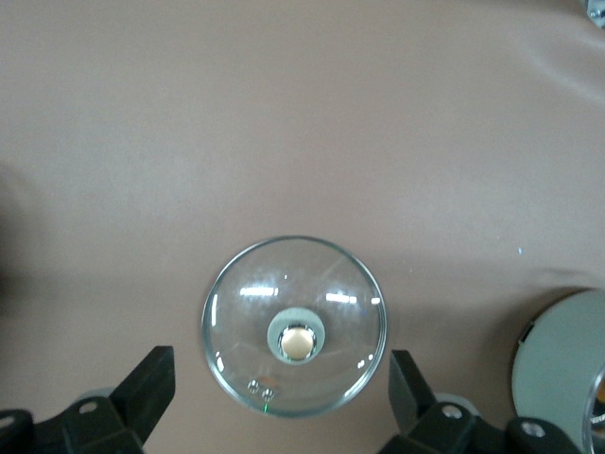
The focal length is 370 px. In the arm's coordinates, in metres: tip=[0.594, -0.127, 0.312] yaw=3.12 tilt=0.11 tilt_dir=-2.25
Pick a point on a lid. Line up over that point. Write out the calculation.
Lid: pixel (292, 274)
Spot straight below the gripper: (281, 279)
Error right in the image ≈ 0.014 m
Error up in the image ≈ 0.005 m
Image right, in the arm's axes = (cos(yaw), sin(yaw)) = (cos(3.12), sin(3.12)) = (-1.000, 0.022)
Image up, in the arm's axes = (-sin(yaw), cos(yaw)) = (-0.022, -1.000)
Move = error right * image right + error up * image up = 0.014 * (-1.000, 0.022) + 0.005 * (-0.022, -1.000) = (-0.014, -0.005) m
Target = tip + move = (0.594, -0.127) + (-0.014, -0.005) = (0.580, -0.132) m
Distance to move = sqrt((-0.014)^2 + (-0.005)^2) = 0.015 m
Already lined up (within 0.02 m)? 0.015 < 0.02, so yes
